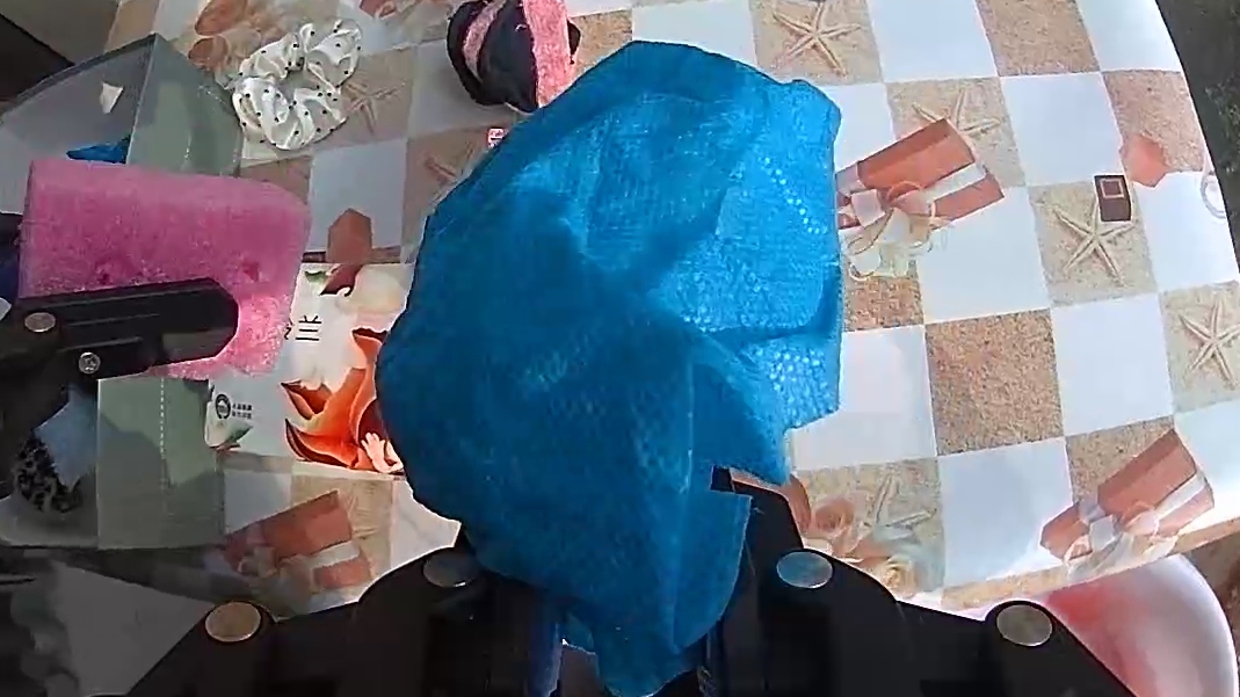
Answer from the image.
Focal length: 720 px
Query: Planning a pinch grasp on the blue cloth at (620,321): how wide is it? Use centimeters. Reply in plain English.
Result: The physical width of the blue cloth at (620,321) comes out to 5.6cm.
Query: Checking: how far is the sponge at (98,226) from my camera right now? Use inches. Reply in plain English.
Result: In this image, the depth of the sponge at (98,226) is roughly 4.8in.
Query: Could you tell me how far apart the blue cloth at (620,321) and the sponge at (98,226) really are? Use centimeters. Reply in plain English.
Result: Between the blue cloth at (620,321) and the sponge at (98,226), the distance is 11.9cm.
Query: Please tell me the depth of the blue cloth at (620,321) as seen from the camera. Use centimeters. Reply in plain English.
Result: The z-distance from the camera to the blue cloth at (620,321) is 8.1cm.
